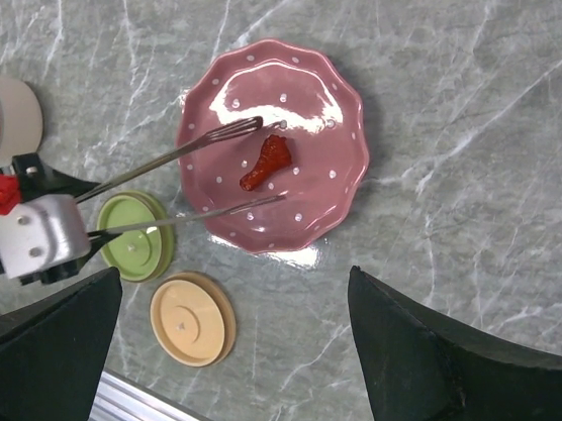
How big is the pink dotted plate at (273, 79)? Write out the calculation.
Physical size ≈ 19.2 cm
Edge pixels: (260, 42), (284, 250)
Apparent size = √((284 - 260)² + (250 - 42)²) = 209 px
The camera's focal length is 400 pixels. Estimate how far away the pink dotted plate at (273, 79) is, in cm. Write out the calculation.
Distance from the camera = focal length × physical size / apparent size = 400 × 19.2 / 209 = 36.7 cm
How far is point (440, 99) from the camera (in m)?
0.32
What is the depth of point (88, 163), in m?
0.51
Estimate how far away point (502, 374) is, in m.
0.06
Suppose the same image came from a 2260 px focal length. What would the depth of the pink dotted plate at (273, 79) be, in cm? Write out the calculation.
Distance from the camera = focal length × physical size / apparent size = 2260 × 19.2 / 209 = 207.6 cm
